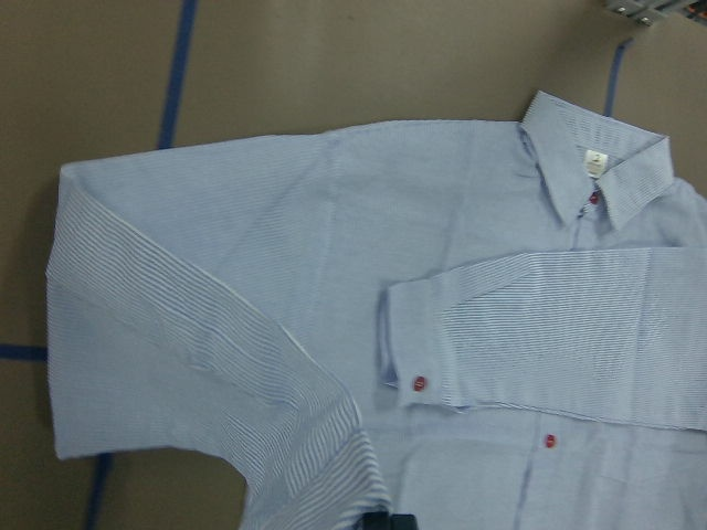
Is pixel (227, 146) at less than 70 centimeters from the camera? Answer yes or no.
Yes.

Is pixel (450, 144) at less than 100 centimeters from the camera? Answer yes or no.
Yes.

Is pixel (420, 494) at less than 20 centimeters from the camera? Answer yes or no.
No.

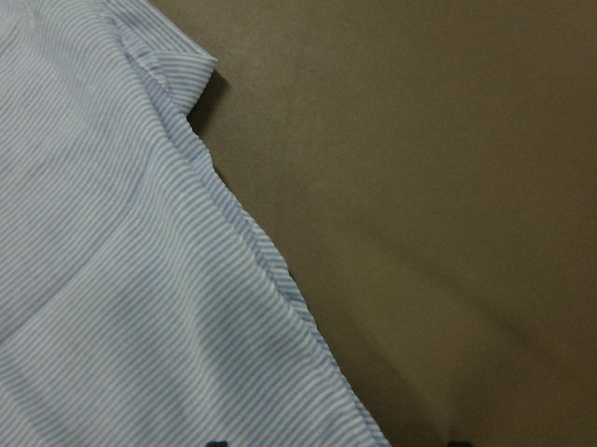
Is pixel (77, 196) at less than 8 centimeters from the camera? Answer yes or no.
No.

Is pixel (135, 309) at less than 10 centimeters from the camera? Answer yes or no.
No.

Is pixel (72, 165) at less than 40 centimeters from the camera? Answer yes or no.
Yes.

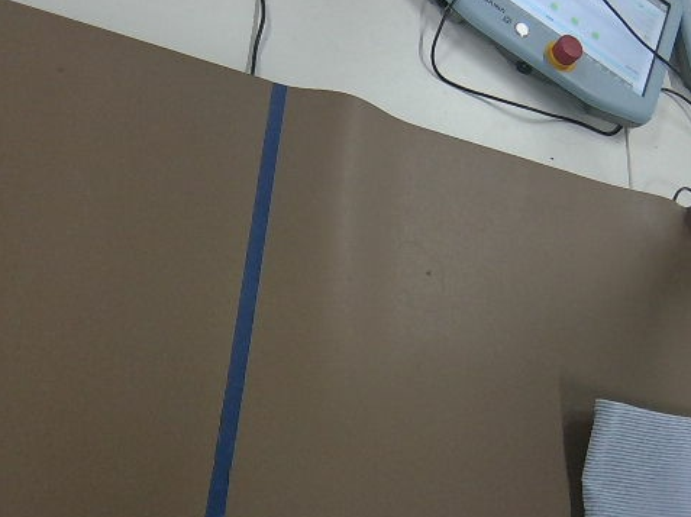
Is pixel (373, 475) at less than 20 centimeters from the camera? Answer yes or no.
No.

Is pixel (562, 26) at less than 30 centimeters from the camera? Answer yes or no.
No.

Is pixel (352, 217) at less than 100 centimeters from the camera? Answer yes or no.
Yes.

